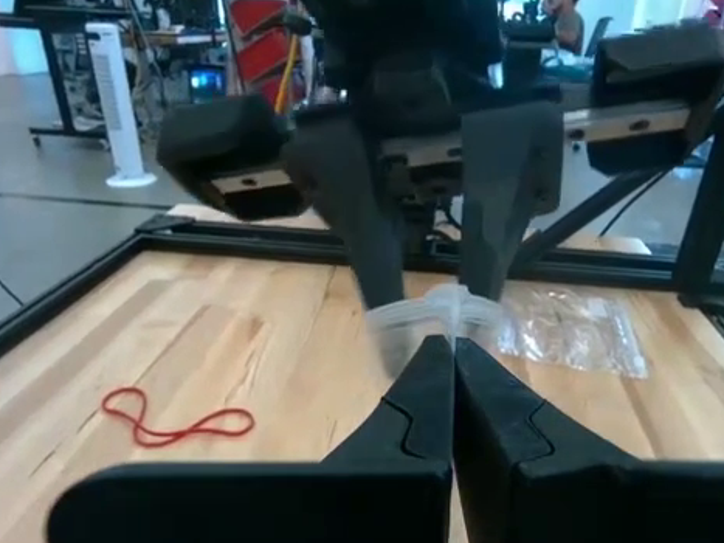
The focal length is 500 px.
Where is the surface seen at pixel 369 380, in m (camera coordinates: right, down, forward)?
(0.008, 0.101, 0.465)

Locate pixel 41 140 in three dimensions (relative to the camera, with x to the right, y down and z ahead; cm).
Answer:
(-278.8, -114.3, 460.0)

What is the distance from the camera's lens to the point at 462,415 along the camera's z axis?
0.082 metres

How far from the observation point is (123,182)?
11.777 feet

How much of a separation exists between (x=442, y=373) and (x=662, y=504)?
0.051 meters

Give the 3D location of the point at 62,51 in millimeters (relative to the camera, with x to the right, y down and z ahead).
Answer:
(-2265, -1669, 4002)

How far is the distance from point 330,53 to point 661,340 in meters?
0.504

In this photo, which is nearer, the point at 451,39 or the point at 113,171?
the point at 451,39

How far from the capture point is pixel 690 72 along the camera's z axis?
13.5cm

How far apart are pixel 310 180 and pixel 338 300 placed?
43.3cm

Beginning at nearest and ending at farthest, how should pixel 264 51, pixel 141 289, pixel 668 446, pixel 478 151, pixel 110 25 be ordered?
1. pixel 478 151
2. pixel 668 446
3. pixel 141 289
4. pixel 110 25
5. pixel 264 51

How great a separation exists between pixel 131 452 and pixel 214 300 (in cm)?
23.1

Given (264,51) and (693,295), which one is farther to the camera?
(264,51)

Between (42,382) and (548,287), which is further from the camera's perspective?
(548,287)

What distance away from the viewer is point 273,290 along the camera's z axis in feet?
2.028

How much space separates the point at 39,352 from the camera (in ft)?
1.653

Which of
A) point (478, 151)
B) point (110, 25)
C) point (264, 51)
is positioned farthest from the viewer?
point (264, 51)

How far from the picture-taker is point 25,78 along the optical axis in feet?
18.149

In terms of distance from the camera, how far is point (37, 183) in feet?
11.668

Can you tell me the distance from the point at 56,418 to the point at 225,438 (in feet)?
0.463

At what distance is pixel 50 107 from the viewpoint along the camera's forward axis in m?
5.333

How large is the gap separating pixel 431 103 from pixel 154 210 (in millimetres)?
3251

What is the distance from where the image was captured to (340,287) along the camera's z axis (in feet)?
2.057
